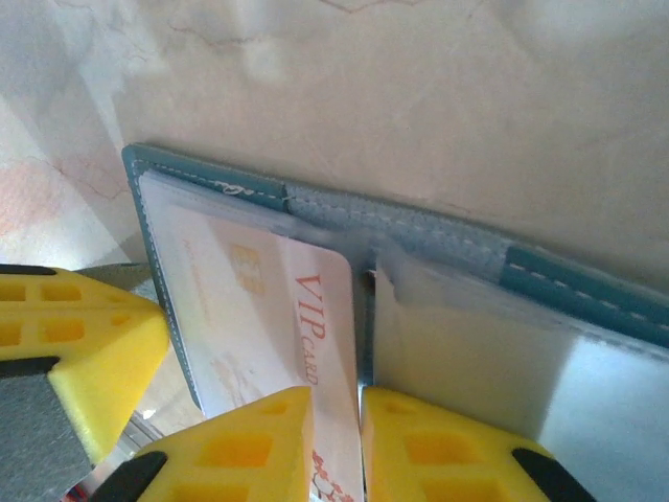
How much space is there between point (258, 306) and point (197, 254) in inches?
0.86

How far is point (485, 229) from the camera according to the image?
0.207 feet

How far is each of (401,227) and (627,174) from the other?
0.03m

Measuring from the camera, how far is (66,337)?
0.11 metres

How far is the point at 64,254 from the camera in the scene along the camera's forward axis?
0.19 metres

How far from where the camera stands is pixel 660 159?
0.157ft

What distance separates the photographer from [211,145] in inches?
3.70

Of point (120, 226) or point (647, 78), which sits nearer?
point (647, 78)

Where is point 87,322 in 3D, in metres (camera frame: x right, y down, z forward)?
(-0.065, 0.019, 0.109)

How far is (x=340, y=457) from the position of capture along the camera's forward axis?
10.0 cm

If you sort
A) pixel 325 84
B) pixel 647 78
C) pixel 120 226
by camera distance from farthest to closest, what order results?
pixel 120 226
pixel 325 84
pixel 647 78

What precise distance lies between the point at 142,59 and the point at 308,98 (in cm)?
4.9

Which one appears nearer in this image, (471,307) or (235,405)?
(471,307)

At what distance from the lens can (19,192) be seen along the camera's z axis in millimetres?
188

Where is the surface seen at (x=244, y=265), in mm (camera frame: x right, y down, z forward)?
(-19, 3, 89)

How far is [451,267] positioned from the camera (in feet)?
0.21

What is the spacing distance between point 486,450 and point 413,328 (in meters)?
0.02
